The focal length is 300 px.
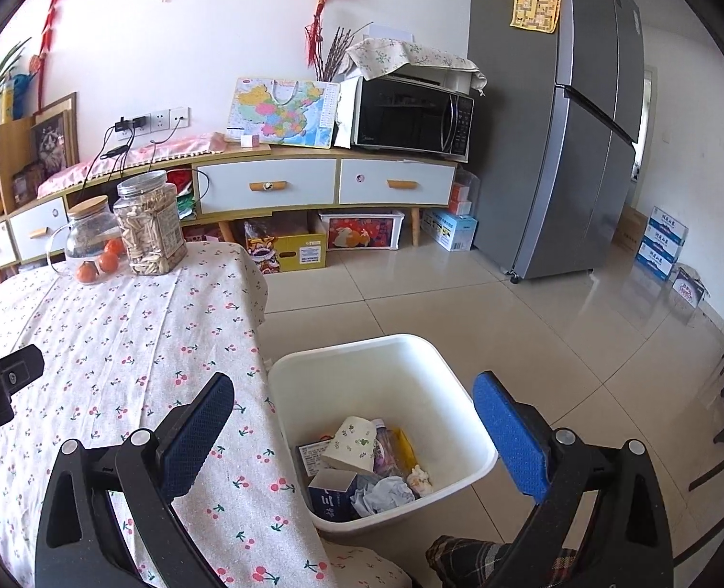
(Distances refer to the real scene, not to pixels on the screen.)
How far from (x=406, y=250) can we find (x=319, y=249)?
1.319 feet

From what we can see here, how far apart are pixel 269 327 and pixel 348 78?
2.941ft

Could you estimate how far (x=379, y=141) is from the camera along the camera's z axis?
34.82 inches

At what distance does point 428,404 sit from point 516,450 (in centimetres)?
34.7

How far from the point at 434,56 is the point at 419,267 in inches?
31.21

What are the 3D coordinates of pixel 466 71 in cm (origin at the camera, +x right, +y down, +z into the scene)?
(37.5, -78.7, 77.7)

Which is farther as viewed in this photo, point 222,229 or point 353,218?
point 353,218

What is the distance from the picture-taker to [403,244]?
50.20 inches

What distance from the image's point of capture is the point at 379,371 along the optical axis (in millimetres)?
412

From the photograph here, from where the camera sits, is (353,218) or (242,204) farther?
(353,218)

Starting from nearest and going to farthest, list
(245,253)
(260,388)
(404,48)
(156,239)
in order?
(260,388)
(156,239)
(245,253)
(404,48)

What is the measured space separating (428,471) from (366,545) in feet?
0.553

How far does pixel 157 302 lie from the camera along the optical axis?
12.72 inches

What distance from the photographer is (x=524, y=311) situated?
0.940 m

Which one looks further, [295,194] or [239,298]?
[295,194]

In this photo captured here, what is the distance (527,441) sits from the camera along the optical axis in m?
0.066

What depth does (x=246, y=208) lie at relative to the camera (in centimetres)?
90.9

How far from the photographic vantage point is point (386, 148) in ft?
2.982

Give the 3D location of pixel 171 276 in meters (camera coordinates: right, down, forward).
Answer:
(-0.283, -0.026, 0.372)

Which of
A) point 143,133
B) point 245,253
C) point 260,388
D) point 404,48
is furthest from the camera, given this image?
point 143,133

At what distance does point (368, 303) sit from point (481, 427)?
0.641 m

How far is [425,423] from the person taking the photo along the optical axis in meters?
0.402

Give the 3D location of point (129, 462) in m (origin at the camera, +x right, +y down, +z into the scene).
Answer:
(-0.059, 0.043, 0.048)
